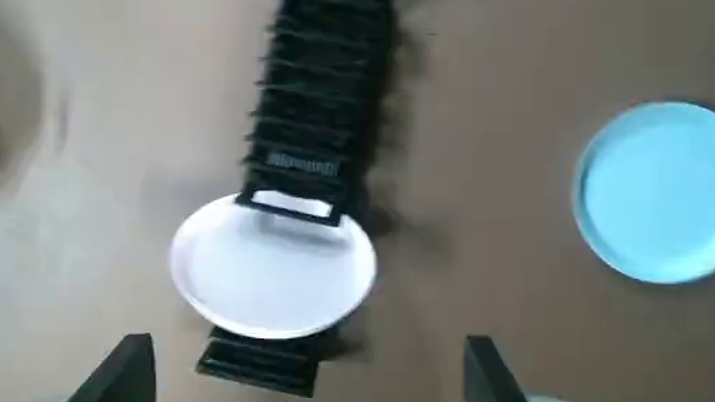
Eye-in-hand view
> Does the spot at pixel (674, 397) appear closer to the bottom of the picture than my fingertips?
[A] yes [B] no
A
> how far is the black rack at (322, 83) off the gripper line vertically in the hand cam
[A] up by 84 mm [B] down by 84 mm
A
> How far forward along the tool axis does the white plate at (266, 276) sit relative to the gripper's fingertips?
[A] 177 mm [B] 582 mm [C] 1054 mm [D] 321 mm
D
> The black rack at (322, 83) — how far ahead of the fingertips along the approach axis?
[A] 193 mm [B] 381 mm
B
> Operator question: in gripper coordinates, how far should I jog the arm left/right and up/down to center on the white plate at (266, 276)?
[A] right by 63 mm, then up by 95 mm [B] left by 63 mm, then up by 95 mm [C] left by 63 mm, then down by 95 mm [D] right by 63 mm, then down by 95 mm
C
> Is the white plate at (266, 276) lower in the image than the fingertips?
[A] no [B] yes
A
